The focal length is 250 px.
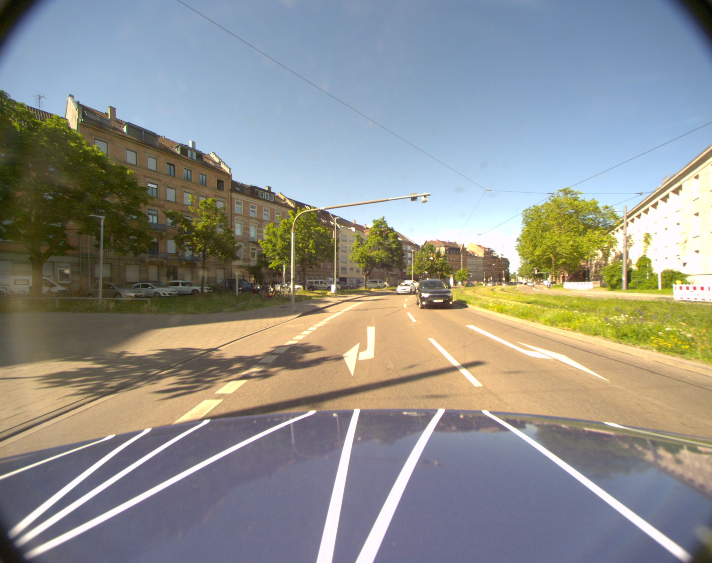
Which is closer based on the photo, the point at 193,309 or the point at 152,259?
the point at 193,309

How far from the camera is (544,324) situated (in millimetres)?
7617

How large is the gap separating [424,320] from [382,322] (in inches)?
72.4

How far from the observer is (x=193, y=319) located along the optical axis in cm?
1069

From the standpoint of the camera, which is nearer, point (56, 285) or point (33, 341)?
point (33, 341)

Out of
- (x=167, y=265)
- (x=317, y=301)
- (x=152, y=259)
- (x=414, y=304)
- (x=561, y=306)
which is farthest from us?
(x=167, y=265)

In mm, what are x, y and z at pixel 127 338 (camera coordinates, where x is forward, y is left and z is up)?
(7286, 6699, -1588)

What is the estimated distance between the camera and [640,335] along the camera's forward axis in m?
6.41

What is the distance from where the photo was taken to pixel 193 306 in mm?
15828

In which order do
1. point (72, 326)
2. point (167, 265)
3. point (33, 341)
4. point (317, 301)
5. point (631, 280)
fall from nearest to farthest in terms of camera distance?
point (33, 341) < point (72, 326) < point (317, 301) < point (631, 280) < point (167, 265)

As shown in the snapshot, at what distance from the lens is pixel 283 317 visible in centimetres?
1222

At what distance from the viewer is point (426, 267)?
2336 inches

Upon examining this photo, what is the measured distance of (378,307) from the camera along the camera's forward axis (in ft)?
55.5

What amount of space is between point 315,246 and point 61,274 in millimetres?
25814

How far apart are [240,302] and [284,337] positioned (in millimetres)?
12822

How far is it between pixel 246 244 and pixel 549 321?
42.4 m

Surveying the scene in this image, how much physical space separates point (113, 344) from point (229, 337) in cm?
278

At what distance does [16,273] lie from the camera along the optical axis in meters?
23.2

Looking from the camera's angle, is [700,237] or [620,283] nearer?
[700,237]

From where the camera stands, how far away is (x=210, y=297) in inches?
890

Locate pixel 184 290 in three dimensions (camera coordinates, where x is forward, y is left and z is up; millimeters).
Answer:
(23762, 16409, -618)

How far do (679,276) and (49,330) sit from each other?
43894mm

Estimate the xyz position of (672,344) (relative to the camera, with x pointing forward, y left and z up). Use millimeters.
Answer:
(5556, -6990, -1330)
